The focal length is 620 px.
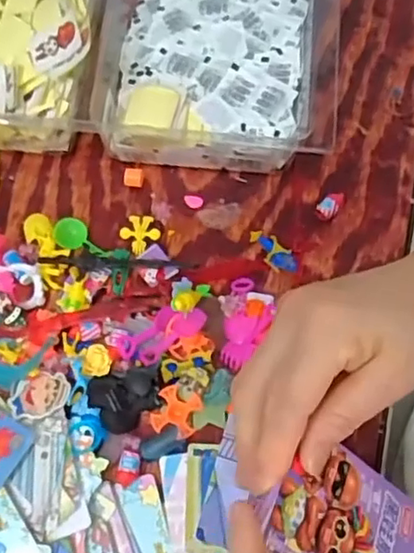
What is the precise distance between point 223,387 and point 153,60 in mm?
246

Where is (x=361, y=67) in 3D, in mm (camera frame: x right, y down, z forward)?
(116, -157, 480)

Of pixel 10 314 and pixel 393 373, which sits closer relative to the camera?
pixel 393 373

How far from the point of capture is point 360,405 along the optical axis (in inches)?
11.18

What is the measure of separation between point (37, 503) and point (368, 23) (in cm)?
42.0

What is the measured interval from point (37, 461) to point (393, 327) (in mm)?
214

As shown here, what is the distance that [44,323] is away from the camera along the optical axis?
390 millimetres

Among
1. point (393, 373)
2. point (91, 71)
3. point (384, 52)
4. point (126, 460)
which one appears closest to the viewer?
point (393, 373)

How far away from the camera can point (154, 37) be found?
0.47 meters

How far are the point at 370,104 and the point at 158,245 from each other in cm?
19.1

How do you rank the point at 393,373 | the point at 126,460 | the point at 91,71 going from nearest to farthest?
1. the point at 393,373
2. the point at 126,460
3. the point at 91,71

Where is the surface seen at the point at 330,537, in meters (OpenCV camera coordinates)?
(0.058, 0.123, 0.287)

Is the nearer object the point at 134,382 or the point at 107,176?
the point at 134,382

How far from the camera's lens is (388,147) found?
1.486ft

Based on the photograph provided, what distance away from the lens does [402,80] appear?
0.47m

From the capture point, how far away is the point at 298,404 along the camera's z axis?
270mm

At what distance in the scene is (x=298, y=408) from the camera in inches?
10.62

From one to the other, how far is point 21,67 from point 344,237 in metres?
0.25

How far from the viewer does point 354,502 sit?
30.1 cm

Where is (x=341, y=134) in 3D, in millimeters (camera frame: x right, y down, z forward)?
(97, -102, 456)

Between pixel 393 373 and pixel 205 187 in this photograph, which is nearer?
pixel 393 373

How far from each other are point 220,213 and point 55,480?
20.4cm

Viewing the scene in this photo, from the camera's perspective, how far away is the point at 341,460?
30.6cm
